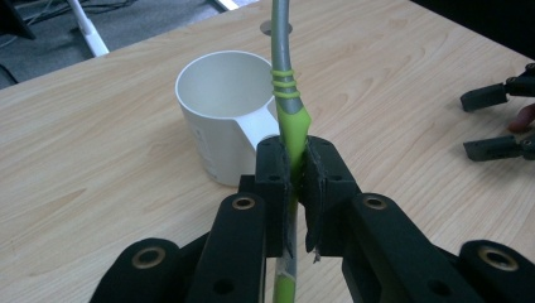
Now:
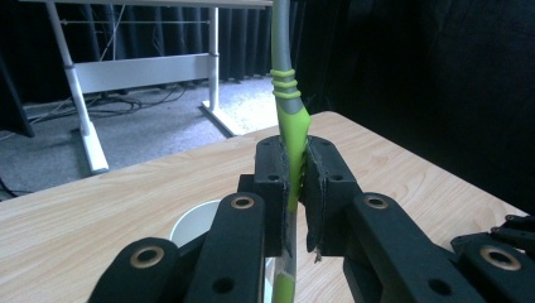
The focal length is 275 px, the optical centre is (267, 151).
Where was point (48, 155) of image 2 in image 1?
[57, 59]
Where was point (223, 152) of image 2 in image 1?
[227, 24]
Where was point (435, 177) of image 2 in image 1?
[458, 38]
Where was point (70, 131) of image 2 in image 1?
[70, 32]
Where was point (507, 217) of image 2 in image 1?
[529, 65]
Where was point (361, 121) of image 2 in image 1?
out of view
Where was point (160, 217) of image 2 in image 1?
[171, 89]
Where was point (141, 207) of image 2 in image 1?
[151, 81]
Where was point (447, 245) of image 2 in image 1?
[457, 102]
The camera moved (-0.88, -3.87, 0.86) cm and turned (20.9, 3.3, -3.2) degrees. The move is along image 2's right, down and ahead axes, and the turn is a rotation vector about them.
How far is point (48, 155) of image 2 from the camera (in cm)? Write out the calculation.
Same point in image 1: (57, 59)
Lens distortion: small
Without the rotation = (57, 59) rotated by (-20.9, -3.3, 3.2) degrees = (47, 149)
Parallax in y = 149 - 155 = -6 px, too small to triangulate
Depth ≈ 132.4 cm
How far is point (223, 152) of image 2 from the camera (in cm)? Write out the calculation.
Same point in image 1: (227, 24)
Lens distortion: small
Without the rotation = (227, 24) rotated by (-20.9, -3.3, 3.2) degrees = (219, 129)
Parallax in y = 129 - 152 = -23 px
Pixels from centre = 129 - 151 = -22 px
Depth = (focal length × move down - pixels from centre × move ahead) / parallax = (275 × (-3.87) - (-22) × 0.86) / (-23) = (-1064.25 - (-18.92)) / (-23) = -1045.33 / (-23) = 45.4 cm
